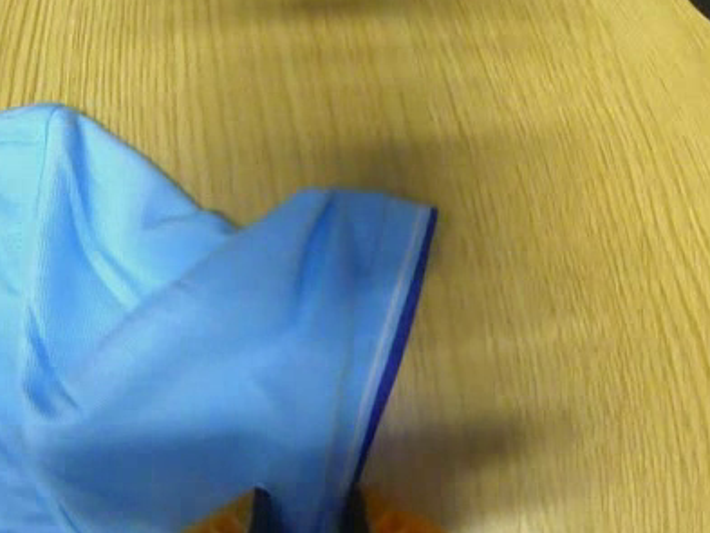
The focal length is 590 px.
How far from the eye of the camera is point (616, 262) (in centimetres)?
15.9

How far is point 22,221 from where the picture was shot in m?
0.15

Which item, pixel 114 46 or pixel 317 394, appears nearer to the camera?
pixel 317 394

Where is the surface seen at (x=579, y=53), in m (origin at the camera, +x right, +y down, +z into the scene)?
(0.079, -0.082, 0.177)

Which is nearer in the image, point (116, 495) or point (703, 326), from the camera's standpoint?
point (116, 495)

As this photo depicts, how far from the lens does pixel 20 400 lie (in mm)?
135

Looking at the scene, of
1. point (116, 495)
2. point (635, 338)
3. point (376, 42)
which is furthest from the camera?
point (376, 42)

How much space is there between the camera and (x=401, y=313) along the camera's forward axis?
150 mm

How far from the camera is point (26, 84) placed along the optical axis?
0.535 feet

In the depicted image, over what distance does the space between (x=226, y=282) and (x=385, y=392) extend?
5.2 centimetres

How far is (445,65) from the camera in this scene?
0.17 meters

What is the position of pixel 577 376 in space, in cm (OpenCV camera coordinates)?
(6.2, 3.4, 15.0)

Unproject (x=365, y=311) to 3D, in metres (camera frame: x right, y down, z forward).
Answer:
(0.003, 0.013, 0.148)

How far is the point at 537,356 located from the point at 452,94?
3.60 inches

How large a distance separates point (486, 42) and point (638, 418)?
0.460ft

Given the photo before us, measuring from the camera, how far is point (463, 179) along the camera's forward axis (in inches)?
6.43

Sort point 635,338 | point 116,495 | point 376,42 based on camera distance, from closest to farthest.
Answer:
point 116,495, point 635,338, point 376,42

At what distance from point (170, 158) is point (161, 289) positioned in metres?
0.04

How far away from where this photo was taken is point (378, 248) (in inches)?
6.03

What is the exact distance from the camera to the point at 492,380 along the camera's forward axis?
14.9 centimetres

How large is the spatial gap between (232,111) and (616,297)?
0.423ft
